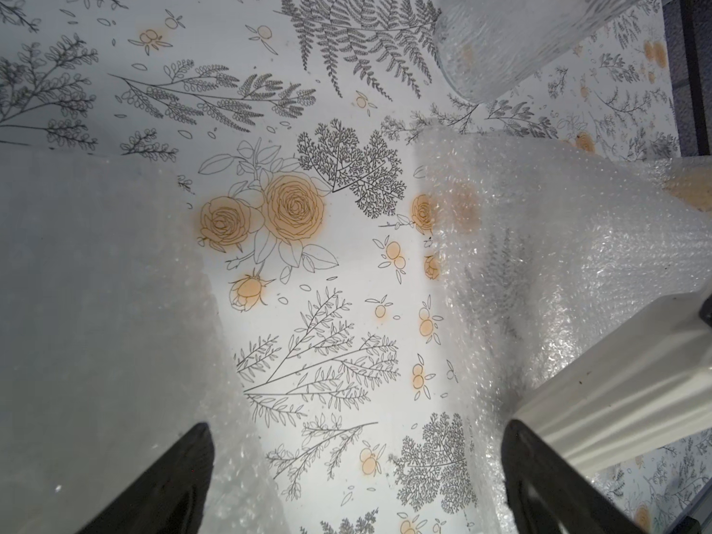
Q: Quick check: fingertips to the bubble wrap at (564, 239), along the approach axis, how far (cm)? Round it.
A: approx. 22 centimetres
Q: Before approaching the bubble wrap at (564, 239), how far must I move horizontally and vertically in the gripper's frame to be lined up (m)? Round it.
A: 0.20 metres to the right, 0.04 metres down
